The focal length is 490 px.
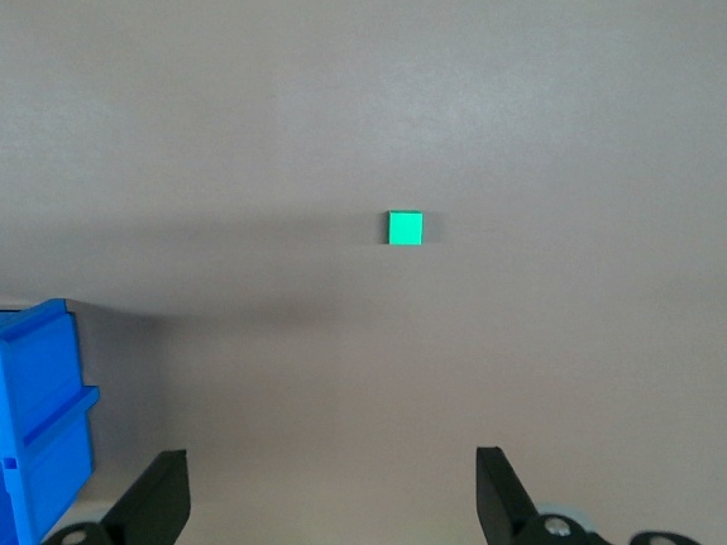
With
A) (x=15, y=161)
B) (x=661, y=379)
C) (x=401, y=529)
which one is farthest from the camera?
(x=401, y=529)

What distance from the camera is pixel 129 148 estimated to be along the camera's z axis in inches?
21.50

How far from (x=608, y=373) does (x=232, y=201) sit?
500 mm

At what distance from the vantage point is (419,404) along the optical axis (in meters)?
0.614

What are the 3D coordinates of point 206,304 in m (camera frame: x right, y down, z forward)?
(-0.188, 0.038, 0.588)

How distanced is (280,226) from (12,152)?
0.312 meters

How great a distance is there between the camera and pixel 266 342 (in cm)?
59.8

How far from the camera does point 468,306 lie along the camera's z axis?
22.96 inches

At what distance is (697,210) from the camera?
552 millimetres

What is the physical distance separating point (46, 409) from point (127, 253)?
19.1cm

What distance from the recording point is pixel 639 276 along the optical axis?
0.571 metres

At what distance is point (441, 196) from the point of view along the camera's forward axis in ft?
1.818

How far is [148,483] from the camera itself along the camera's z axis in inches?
4.95

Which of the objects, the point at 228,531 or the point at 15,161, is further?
the point at 228,531

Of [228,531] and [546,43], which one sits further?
[228,531]

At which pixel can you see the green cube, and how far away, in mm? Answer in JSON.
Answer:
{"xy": [405, 226], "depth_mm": 538}

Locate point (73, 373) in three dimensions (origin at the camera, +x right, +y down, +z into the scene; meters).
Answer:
(-0.352, 0.123, 0.591)

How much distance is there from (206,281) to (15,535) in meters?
0.340
